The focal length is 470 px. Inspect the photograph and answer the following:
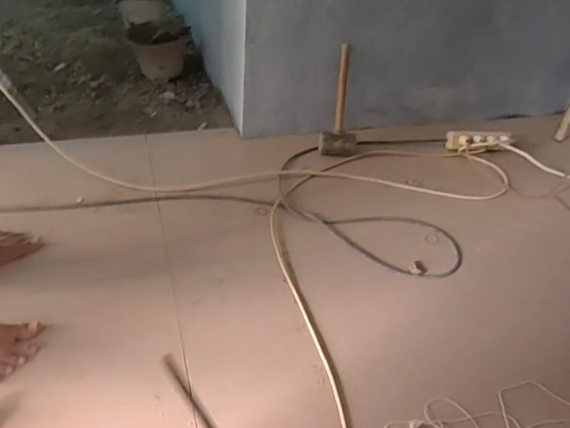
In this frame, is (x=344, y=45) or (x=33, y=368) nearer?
(x=33, y=368)

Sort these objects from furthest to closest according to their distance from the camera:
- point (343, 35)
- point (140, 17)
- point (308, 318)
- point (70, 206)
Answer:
point (140, 17), point (343, 35), point (70, 206), point (308, 318)

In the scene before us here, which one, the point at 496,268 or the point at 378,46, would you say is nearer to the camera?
the point at 496,268

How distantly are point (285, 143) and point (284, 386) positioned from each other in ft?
2.731

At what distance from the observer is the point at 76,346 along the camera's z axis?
2.738 ft

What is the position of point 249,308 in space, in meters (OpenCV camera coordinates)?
(-0.069, 0.183, 0.923)

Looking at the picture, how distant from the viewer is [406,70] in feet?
4.607

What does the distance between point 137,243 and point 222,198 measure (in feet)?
0.823

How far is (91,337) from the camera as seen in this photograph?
0.853 metres

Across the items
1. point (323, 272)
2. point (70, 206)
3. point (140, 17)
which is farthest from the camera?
point (140, 17)

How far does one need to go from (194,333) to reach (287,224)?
1.190 feet

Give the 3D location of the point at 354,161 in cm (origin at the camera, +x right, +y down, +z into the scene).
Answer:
(19.9, -14.9, 134.9)

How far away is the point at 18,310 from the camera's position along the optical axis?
866 millimetres

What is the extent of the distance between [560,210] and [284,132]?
0.797m

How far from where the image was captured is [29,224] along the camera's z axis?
1084 millimetres

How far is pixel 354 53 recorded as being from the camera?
1357 mm

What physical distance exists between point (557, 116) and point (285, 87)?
906mm

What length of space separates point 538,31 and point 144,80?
1.353 m

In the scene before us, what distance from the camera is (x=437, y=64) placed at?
1425 millimetres

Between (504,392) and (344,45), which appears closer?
(504,392)

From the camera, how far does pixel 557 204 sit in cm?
126.7

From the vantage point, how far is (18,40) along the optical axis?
206.3cm

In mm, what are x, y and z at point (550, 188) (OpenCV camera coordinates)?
(720, -69, 1287)
